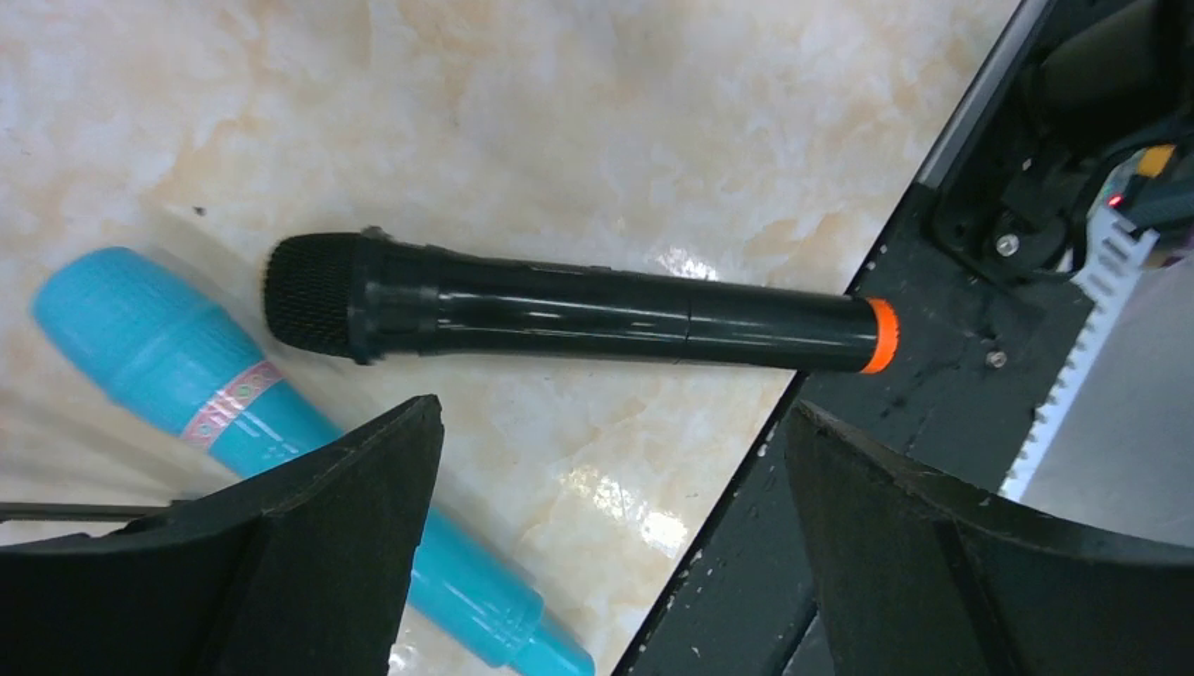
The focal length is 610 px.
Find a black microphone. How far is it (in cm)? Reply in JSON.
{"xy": [371, 296], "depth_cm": 20.2}
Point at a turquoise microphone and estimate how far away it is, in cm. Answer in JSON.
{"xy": [138, 330], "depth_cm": 19.2}
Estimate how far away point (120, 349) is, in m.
0.190
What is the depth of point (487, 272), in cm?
21.9
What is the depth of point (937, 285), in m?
0.290
